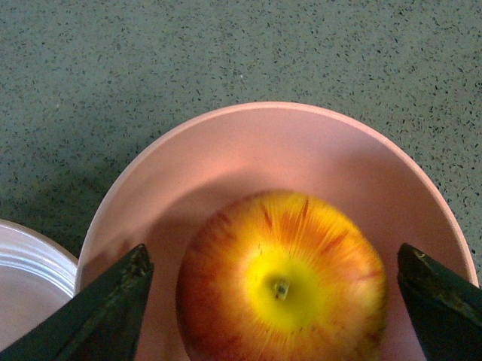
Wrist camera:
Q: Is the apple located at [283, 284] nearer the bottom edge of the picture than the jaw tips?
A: Yep.
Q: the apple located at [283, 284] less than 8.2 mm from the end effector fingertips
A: Nope.
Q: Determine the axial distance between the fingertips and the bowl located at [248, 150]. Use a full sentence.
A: Counting only the direction the gripper points, the bowl located at [248, 150] is ahead of the jaw tips by 0.04 m.
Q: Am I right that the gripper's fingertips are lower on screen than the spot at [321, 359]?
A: Nope.
